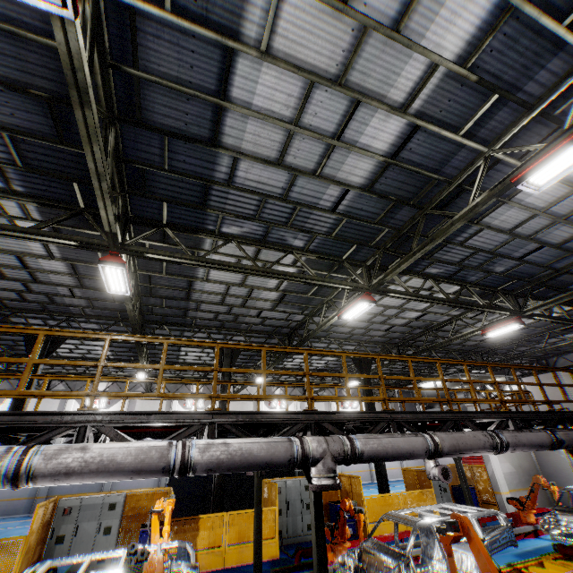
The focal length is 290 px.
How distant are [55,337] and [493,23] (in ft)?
54.3

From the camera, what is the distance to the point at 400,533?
1055 cm

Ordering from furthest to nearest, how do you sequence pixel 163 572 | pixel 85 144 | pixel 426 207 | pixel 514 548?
pixel 514 548, pixel 426 207, pixel 85 144, pixel 163 572

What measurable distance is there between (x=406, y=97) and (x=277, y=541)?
47.4 ft

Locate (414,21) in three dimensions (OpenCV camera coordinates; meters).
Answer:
(1.97, -4.05, 4.39)

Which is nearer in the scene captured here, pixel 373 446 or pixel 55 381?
pixel 373 446

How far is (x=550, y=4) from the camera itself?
4277 mm

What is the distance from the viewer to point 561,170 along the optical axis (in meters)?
5.12

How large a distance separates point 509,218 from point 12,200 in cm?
1332

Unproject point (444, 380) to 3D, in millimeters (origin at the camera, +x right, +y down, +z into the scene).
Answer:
(4223, 2524, 7656)

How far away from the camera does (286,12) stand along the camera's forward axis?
423 cm

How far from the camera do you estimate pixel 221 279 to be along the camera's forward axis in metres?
10.9

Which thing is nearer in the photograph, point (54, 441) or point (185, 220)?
point (185, 220)

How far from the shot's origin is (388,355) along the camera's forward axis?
738cm

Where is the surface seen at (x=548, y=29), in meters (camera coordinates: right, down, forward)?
(4.15, -4.06, 4.54)

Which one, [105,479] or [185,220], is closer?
[105,479]

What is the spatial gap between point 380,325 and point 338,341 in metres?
2.87

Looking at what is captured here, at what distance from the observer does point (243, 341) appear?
17.2 meters

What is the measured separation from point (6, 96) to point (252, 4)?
4.61 metres

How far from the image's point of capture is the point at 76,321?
506 inches

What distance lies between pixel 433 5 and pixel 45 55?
606 cm

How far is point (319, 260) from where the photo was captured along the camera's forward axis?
32.9 ft

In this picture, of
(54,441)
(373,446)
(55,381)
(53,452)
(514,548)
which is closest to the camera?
(53,452)
